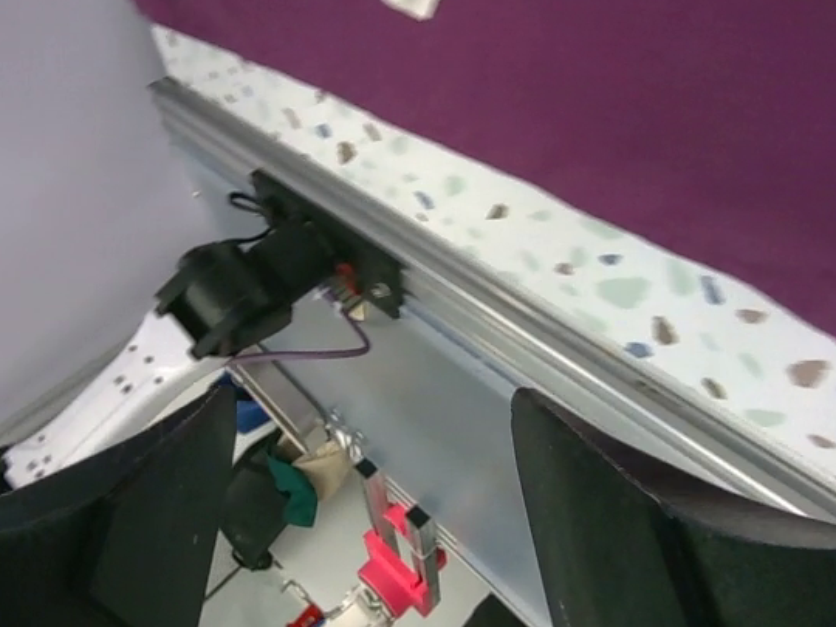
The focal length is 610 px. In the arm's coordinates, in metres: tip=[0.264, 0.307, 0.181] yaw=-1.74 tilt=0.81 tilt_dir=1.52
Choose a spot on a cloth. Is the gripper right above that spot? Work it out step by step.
Cloth: at (664, 79)
Where the gripper would land: (725, 92)
Gap right in the image ≈ -0.022 m
Gap up in the image ≈ -0.006 m, after correcting for the viewing angle (in raw pixels, the point is above the landing spot)
Image right, in the arm's axes = (cos(yaw), sin(yaw)) = (cos(-1.74), sin(-1.74)) = (-0.168, -0.986)
Image up, in the arm's axes = (-sin(yaw), cos(yaw)) = (0.986, -0.168)
Move = gap right × image right + gap up × image up = -0.022 × (-0.168, -0.986) + (-0.006) × (0.986, -0.168) = (-0.002, 0.023) m
Target = tip + move = (0.264, 0.307) + (-0.002, 0.023) = (0.262, 0.330) m
Distance to move = √((-0.002)² + 0.023²) = 0.023 m
Lined up (within 0.02 m)? 0.023 ≥ 0.02, so no
